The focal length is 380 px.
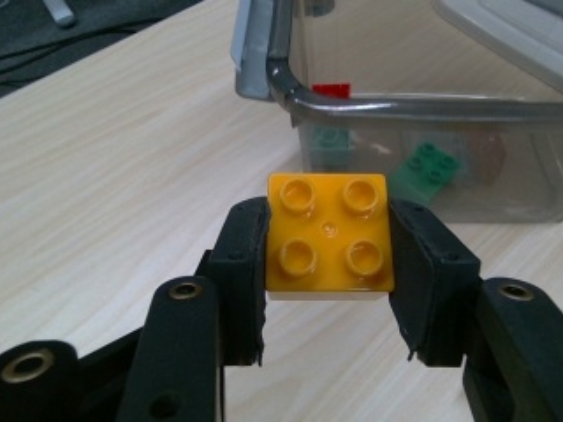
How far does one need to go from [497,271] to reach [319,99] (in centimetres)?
18.1

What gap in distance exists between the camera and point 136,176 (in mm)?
308

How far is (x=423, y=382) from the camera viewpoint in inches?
8.76

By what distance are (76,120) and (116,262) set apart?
5.96 inches

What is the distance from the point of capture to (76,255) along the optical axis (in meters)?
0.277

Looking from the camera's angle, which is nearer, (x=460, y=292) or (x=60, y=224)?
(x=460, y=292)

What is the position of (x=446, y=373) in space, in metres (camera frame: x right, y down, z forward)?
(0.098, 0.097, 0.224)

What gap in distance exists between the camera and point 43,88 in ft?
1.201

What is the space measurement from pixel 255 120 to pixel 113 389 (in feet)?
0.943

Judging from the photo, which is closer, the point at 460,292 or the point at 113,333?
the point at 460,292

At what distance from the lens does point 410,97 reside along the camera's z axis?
333 mm

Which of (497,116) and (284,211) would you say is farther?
(497,116)

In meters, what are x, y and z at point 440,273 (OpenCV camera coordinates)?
(0.031, 0.012, 0.073)

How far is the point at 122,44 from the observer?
39.2cm

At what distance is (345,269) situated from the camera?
0.098 meters

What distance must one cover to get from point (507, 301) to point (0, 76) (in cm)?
165.7

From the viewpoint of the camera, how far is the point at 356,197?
11.0 cm

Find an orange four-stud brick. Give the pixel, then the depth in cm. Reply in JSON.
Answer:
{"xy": [326, 234], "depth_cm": 10.4}
